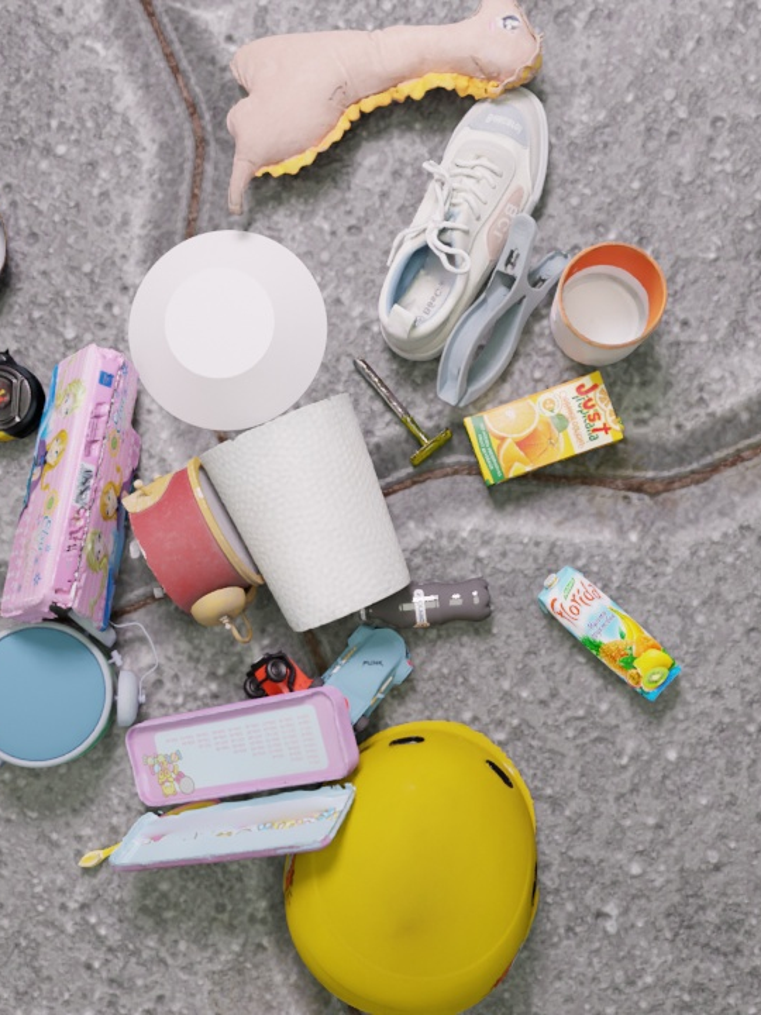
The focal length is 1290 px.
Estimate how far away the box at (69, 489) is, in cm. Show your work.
Edges: (100, 345), (47, 618)
True size across the view: about 23.1 cm
Size in pixels = sqrt((100 - 47)^2 + (618 - 345)^2) = 278 px
Distance from the camera = focal length * true size / size in pixels = 1290 * 23.1 / 278 = 107.2 cm
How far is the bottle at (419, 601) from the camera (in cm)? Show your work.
Edges: (364, 609), (491, 601)
True size across the view: about 10.6 cm
Size in pixels = sqrt((491 - 364)^2 + (609 - 601)^2) = 127 px
Distance from the camera = focal length * true size / size in pixels = 1290 * 10.6 / 127 = 107.7 cm
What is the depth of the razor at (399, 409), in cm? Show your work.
Edges: (358, 357), (420, 465)
True size across the view: about 10.6 cm
Size in pixels = sqrt((420 - 358)^2 + (465 - 357)^2) = 125 px
Distance from the camera = focal length * true size / size in pixels = 1290 * 10.6 / 125 = 109.4 cm
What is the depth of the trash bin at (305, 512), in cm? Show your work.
Edges: (275, 418), (359, 611)
True size across the view: about 17.1 cm
Size in pixels = sqrt((359 - 275)^2 + (611 - 418)^2) = 210 px
Distance from the camera = focal length * true size / size in pixels = 1290 * 17.1 / 210 = 105.0 cm
